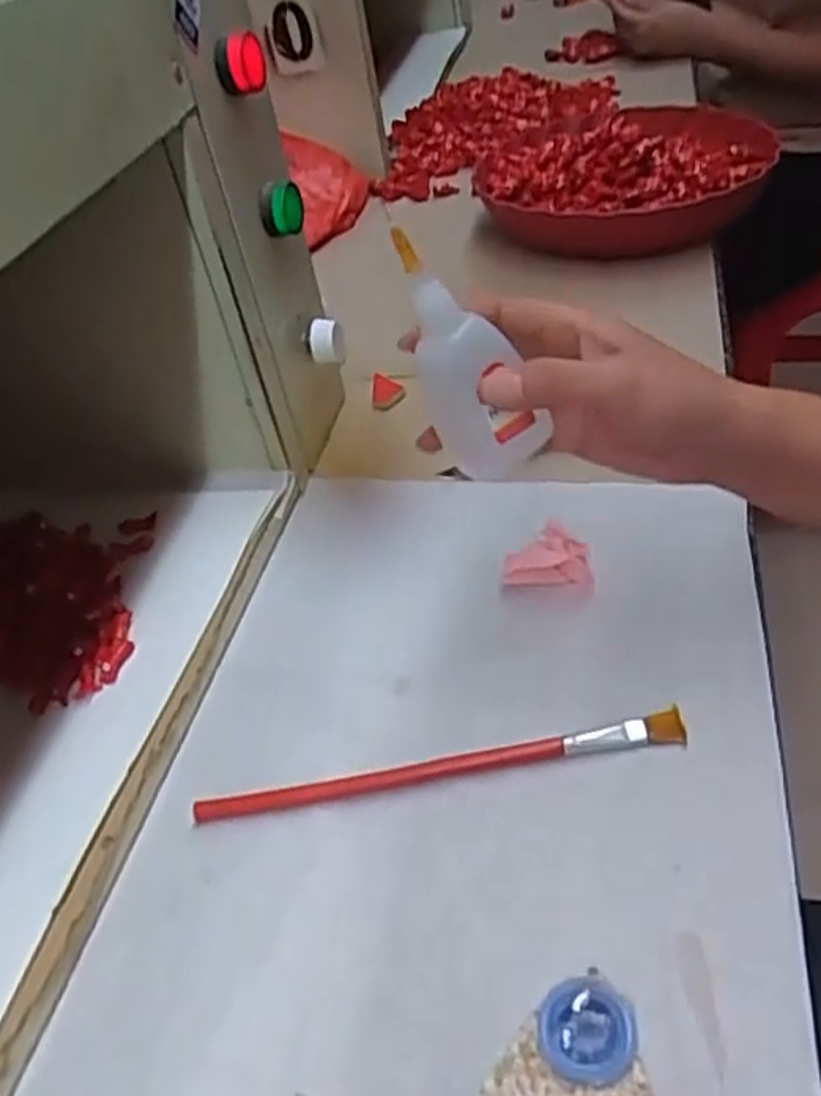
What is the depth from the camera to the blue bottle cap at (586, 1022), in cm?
28.9
